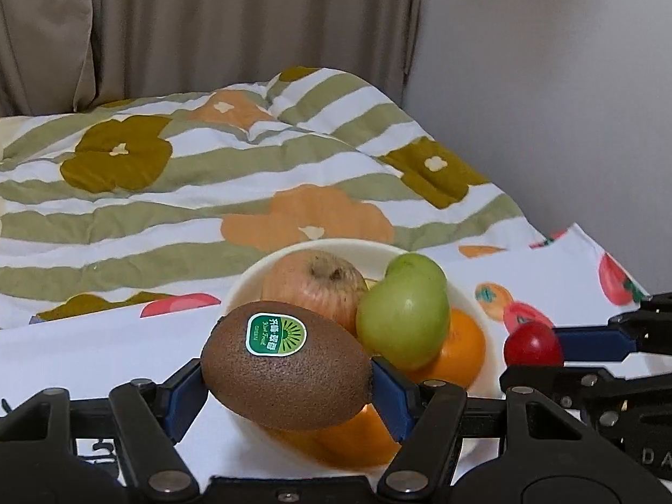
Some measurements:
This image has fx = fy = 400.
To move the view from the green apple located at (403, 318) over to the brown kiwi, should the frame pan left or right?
Left.
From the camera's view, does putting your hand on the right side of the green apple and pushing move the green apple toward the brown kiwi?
Yes.
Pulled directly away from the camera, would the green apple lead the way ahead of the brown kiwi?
Yes.
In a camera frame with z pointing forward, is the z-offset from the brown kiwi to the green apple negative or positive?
Positive.
